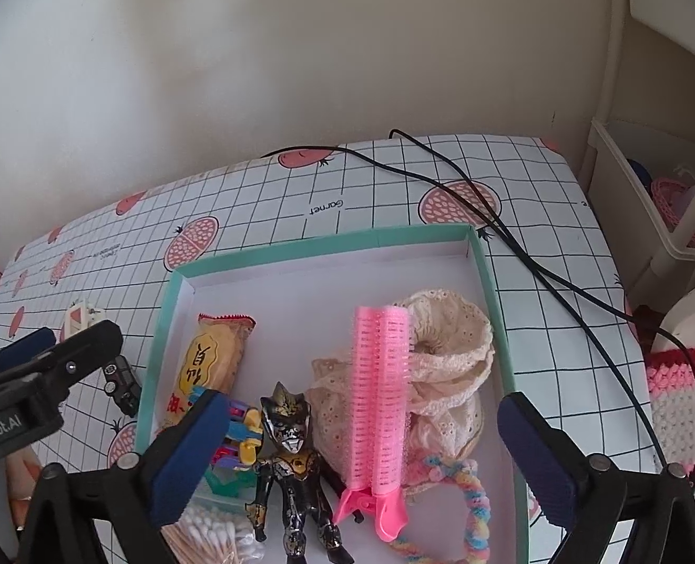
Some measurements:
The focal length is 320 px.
Of the spot at pixel (545, 289) and the spot at pixel (464, 154), nearest the camera position is the spot at pixel (545, 289).
The z-distance from the camera to the spot at pixel (563, 170) is twenty-five centimetres.
In the comparison between the spot at pixel (312, 289) and the spot at pixel (312, 35), the closer to the camera is the spot at pixel (312, 289).
The 3D distance between the spot at pixel (152, 108) and the spot at pixel (312, 289) comes to thirty-nine centimetres.
The photo places the spot at pixel (187, 282) at a depth of twenty-five centimetres.
The spot at pixel (152, 108) sits thirty-six centimetres from the camera.
Going straight from the spot at pixel (464, 154) to the spot at pixel (545, 289) covers sixteen centimetres.
